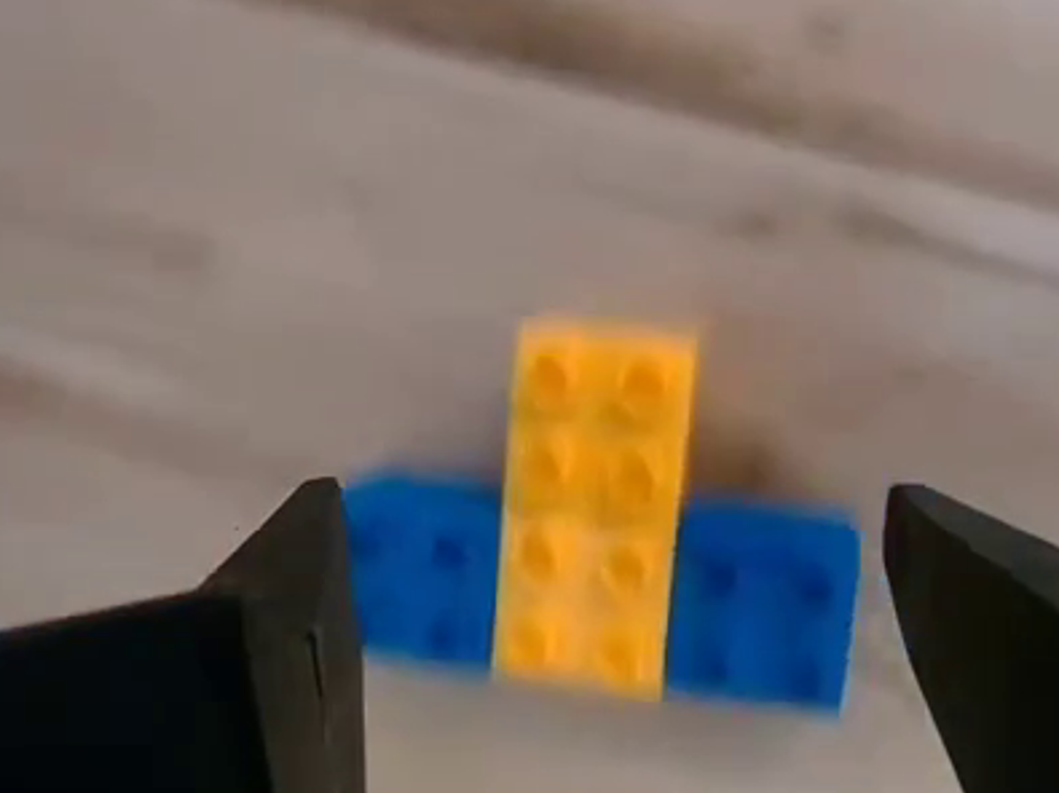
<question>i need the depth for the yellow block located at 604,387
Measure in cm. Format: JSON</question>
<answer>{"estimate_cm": 14}</answer>
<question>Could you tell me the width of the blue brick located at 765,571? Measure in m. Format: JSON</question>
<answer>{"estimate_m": 0.03}</answer>
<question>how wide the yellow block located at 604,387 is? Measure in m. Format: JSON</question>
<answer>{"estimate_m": 0.03}</answer>
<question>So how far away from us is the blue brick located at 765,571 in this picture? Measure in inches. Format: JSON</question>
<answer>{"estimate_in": 6}</answer>
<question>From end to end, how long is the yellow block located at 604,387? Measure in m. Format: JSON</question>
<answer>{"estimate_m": 0.06}</answer>
